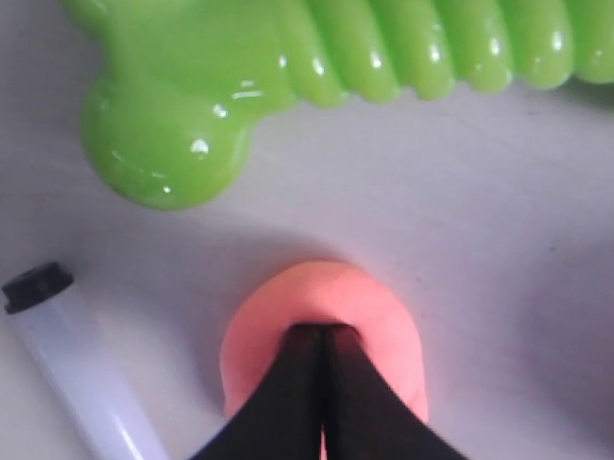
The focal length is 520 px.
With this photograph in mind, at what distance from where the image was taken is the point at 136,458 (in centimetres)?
13.1

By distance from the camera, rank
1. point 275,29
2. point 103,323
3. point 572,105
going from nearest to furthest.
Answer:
point 275,29 < point 572,105 < point 103,323

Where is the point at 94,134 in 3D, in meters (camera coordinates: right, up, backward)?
(-0.038, 0.017, -0.095)

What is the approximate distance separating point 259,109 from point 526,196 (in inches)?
2.46

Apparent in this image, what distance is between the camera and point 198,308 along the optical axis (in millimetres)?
129

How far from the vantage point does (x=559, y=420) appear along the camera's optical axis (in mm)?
132

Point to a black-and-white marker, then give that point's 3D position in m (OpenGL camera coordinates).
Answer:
(79, 382), at (-0.053, -0.035, -0.125)

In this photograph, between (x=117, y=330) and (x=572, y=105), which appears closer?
(x=572, y=105)

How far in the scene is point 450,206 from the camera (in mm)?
117

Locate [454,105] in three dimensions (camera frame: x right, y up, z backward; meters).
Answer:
(0.031, 0.026, -0.111)

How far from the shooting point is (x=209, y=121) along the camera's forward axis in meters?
0.092

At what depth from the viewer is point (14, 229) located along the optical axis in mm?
126

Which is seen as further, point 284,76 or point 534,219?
point 534,219

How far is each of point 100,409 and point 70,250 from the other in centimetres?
3.8

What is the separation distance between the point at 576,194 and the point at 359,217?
47 millimetres

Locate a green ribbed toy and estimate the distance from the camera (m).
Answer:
(328, 45), 0.087 m

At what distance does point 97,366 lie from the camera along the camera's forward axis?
0.126 meters

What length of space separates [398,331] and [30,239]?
89 mm

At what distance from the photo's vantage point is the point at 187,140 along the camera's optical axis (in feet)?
0.304
